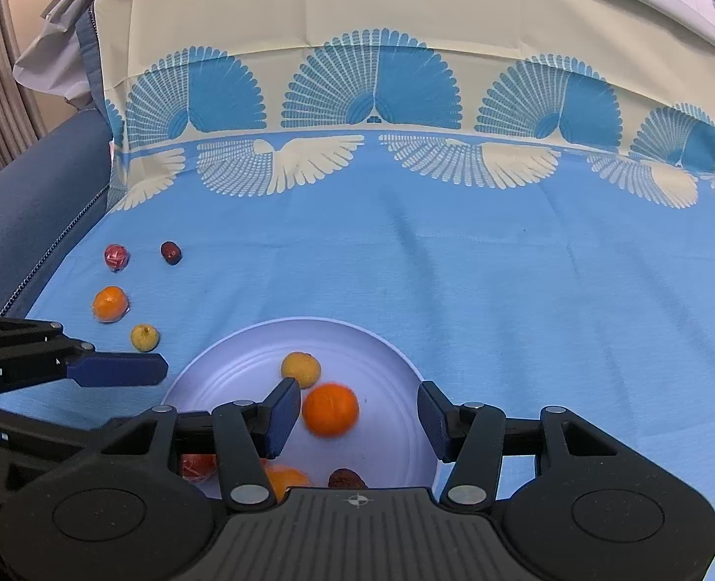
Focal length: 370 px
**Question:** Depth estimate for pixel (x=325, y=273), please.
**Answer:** 354 millimeters.

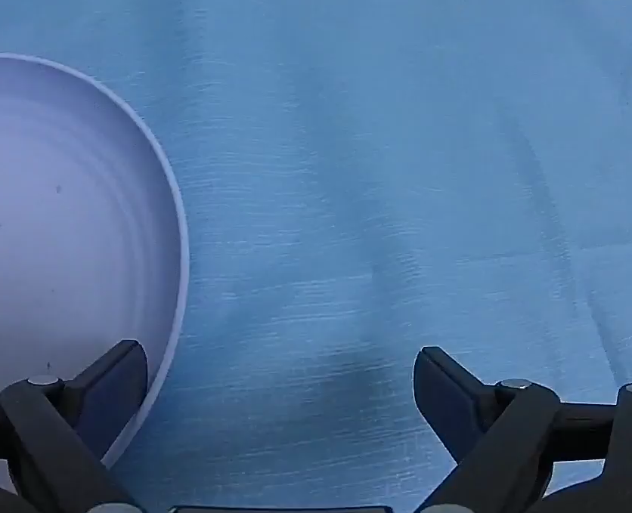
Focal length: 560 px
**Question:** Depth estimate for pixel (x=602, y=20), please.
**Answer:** 318 millimeters.

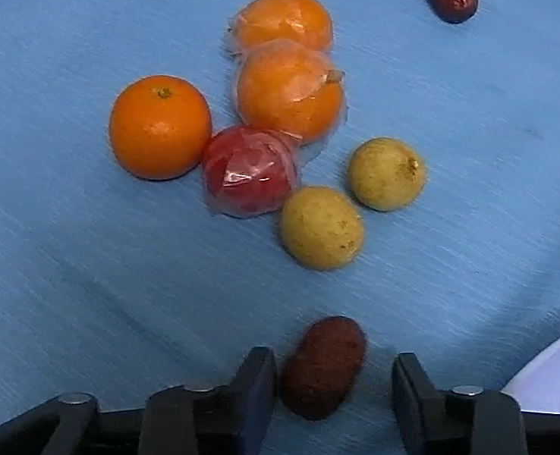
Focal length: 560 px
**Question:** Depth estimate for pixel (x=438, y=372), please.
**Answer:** 172 millimeters.

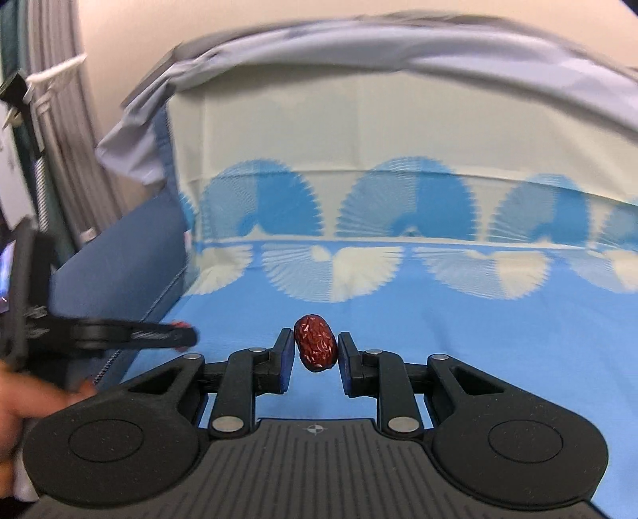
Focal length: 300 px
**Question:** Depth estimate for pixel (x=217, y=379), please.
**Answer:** 85 millimeters.

